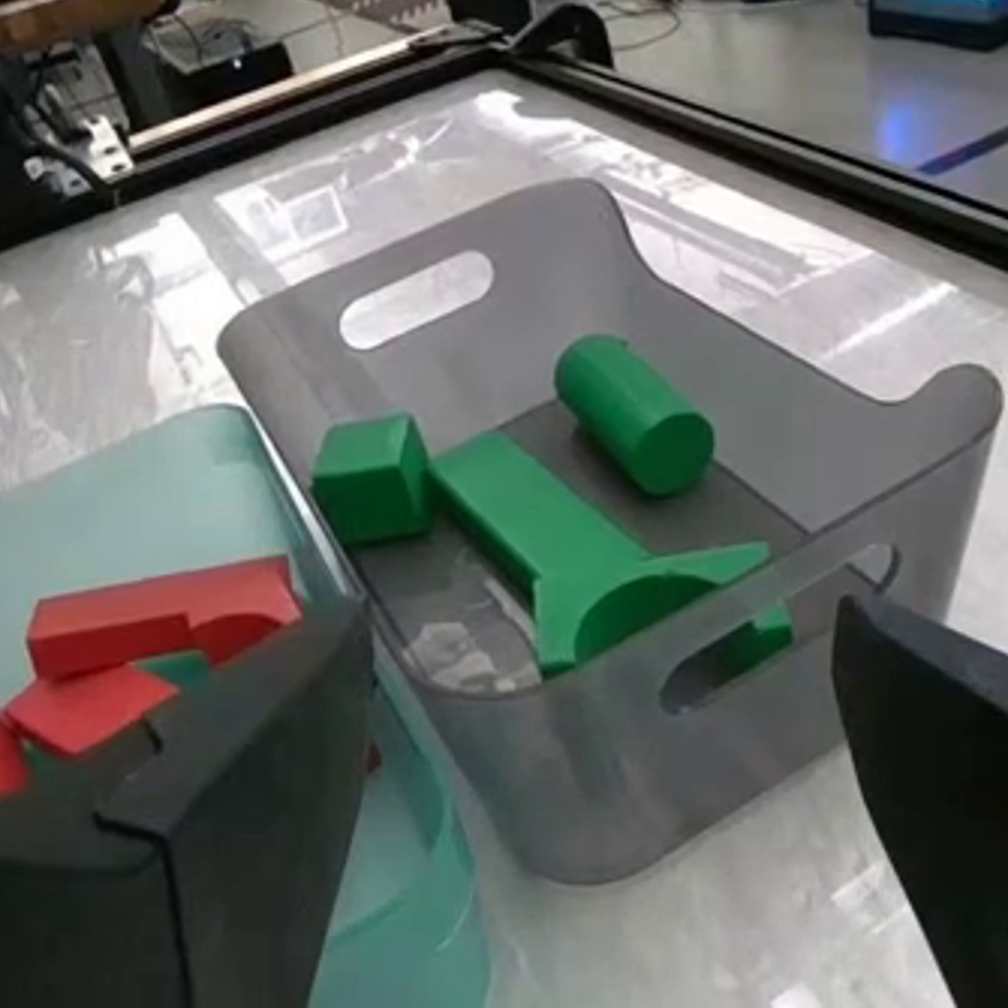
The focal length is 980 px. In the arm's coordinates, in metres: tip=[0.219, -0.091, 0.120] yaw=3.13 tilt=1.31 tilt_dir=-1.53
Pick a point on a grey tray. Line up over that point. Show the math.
Grey tray: pixel (618, 753)
Where the gripper would land: below the picture
Gap right in the picture ~ -0.009 m
Gap up in the picture ~ 0.044 m
Picture right, in the arm's axes = (cos(yaw), sin(yaw)) = (cos(3.13), sin(3.13)) = (-1.000, 0.012)
Picture up, in the arm's axes = (-sin(yaw), cos(yaw)) = (-0.012, -1.000)
Move = gap right * picture right + gap up * picture up = -0.009 * (-1.000, 0.012) + 0.044 * (-0.012, -1.000) = (0.008, -0.044) m
Target = tip + move = (0.219, -0.091) + (0.008, -0.044) = (0.227, -0.135) m
Length of the move = sqrt(0.008**2 + (-0.044)**2) = 0.045 m
Lined up before the move (within 0.02 m)? 0.045 >= 0.02, so no
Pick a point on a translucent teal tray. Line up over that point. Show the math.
Translucent teal tray: pixel (176, 500)
Where the gripper would land: below the picture
Gap right in the picture ~ -0.136 m
Gap up in the picture ~ 0.156 m
Picture right, in the arm's axes = (cos(yaw), sin(yaw)) = (cos(3.13), sin(3.13)) = (-1.000, 0.012)
Picture up, in the arm's axes = (-sin(yaw), cos(yaw)) = (-0.012, -1.000)
Move = gap right * picture right + gap up * picture up = -0.136 * (-1.000, 0.012) + 0.156 * (-0.012, -1.000) = (0.134, -0.158) m
Target = tip + move = (0.219, -0.091) + (0.134, -0.158) = (0.353, -0.249) m
Length of the move = sqrt(0.134**2 + (-0.158)**2) = 0.207 m
Lined up before the move (within 0.02 m)? 0.207 >= 0.02, so no
